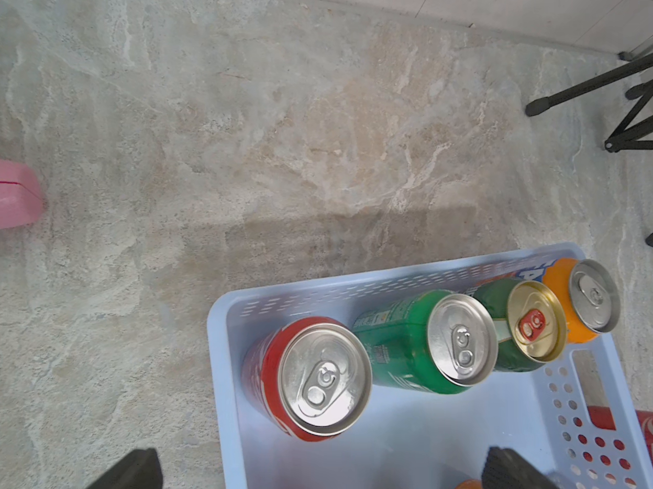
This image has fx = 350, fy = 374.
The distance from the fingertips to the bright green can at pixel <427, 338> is 5.1 in.
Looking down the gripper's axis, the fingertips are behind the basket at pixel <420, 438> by 5.8 in.
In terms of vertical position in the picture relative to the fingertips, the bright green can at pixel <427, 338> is further up.
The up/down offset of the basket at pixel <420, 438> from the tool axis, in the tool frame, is 7.2 in down.
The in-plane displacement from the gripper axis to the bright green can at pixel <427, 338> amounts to 2.4 in to the right and 1.8 in down.
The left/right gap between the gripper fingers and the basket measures 3.4 in to the right.
